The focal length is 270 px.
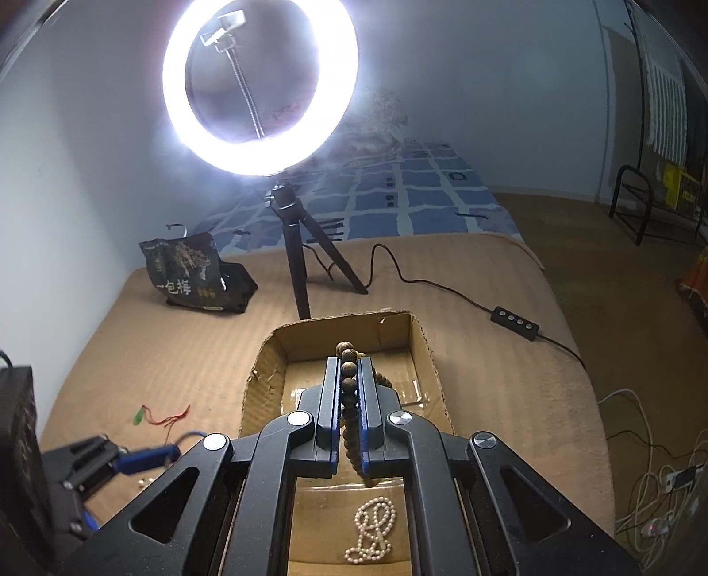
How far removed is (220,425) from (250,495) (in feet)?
0.955

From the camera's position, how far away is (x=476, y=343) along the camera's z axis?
1.010 ft

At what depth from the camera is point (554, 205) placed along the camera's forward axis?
4.034 ft

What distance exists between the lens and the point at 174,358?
37.1cm

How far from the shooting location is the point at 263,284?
18.86 inches

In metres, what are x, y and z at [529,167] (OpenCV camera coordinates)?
(1.084, -0.763, 1.240)

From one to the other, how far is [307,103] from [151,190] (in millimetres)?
752

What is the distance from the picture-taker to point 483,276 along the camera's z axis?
1.301 feet

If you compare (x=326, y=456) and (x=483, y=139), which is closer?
(x=326, y=456)

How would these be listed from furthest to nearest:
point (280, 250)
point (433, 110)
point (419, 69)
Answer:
point (433, 110)
point (419, 69)
point (280, 250)

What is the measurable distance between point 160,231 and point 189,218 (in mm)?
151

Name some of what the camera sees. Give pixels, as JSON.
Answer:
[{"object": "wooden bead strand", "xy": [348, 399]}, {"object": "white pearl strand", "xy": [372, 530]}]

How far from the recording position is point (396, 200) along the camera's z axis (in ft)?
2.289

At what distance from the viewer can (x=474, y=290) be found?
0.378 m

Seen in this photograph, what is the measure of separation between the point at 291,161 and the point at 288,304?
23.2 centimetres

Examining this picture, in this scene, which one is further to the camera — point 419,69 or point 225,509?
point 419,69

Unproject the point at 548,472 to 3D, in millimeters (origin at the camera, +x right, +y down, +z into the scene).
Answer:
(196, 175, 168)

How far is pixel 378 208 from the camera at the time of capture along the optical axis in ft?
2.205
